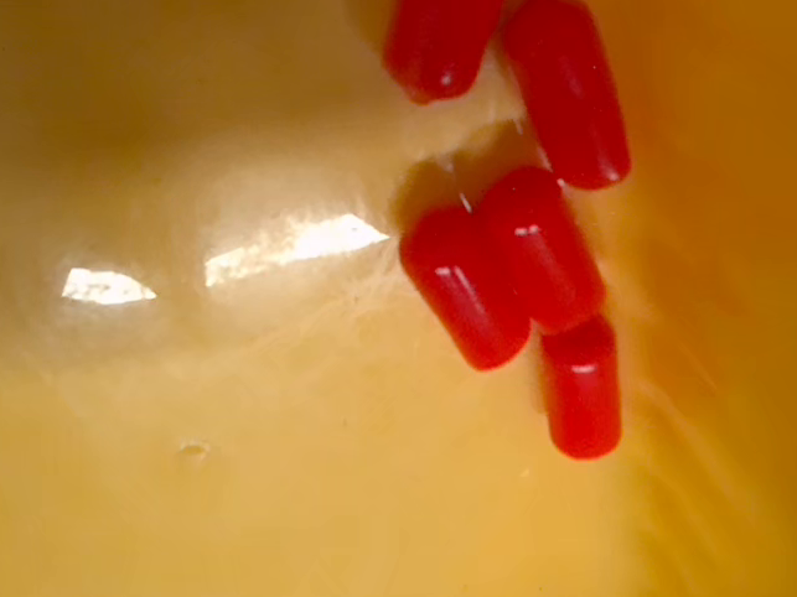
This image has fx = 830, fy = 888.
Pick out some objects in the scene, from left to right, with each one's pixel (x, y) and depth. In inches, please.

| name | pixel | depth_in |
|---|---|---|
| red plastic cylinder | [453, 264] | 4.6 |
| red plastic cylinder | [554, 273] | 4.7 |
| red plastic cylinder | [581, 395] | 5.2 |

